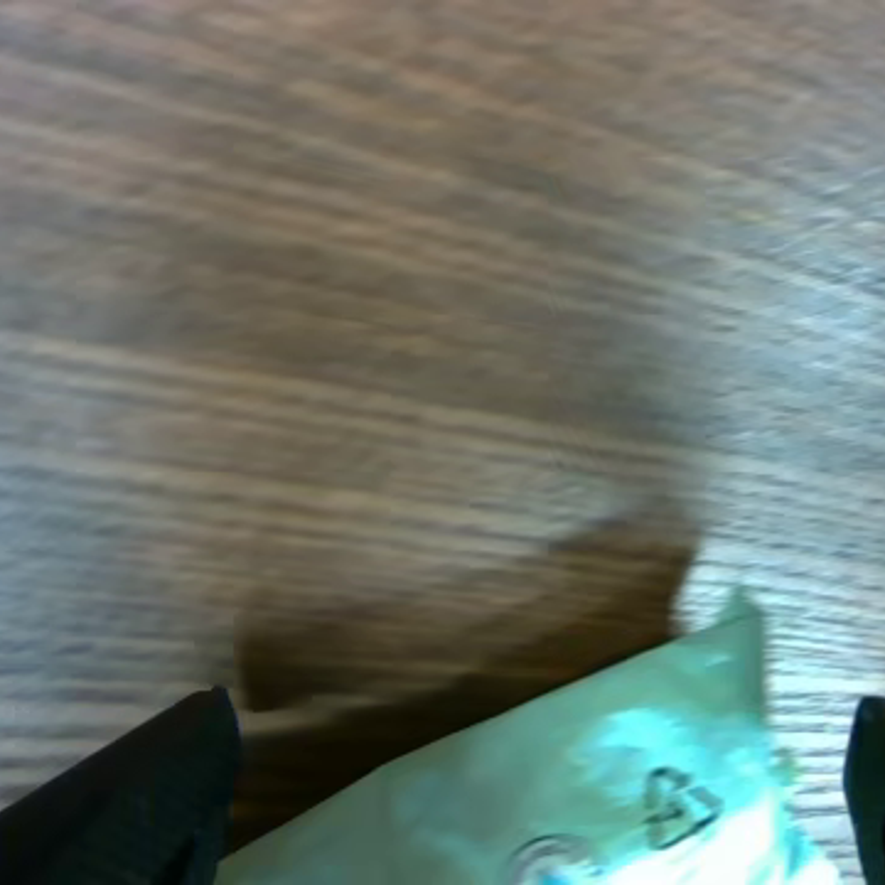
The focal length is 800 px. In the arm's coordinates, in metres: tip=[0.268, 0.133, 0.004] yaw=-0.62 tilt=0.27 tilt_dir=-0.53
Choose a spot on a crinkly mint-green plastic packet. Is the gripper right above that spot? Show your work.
Crinkly mint-green plastic packet: at (610, 787)
Going straight down, the gripper lands at: (531, 712)
Error right in the picture ≈ 0.008 m
Error up in the picture ≈ -0.006 m
Picture right, in the arm's axes = (cos(yaw), sin(yaw)) = (cos(-0.62), sin(-0.62)) = (0.814, -0.581)
Picture up, in the arm's axes = (-sin(yaw), cos(yaw)) = (0.581, 0.814)
Move = error right × picture right + error up × picture up = 0.008 × (0.814, -0.581) + (-0.006) × (0.581, 0.814) = (0.003, -0.010) m
Target = tip + move = (0.268, 0.133) + (0.003, -0.010) = (0.271, 0.123) m
Distance to move = √(0.003² + (-0.010)²) = 0.010 m
Lined up (within 0.02 m)? 0.010 < 0.02, so yes
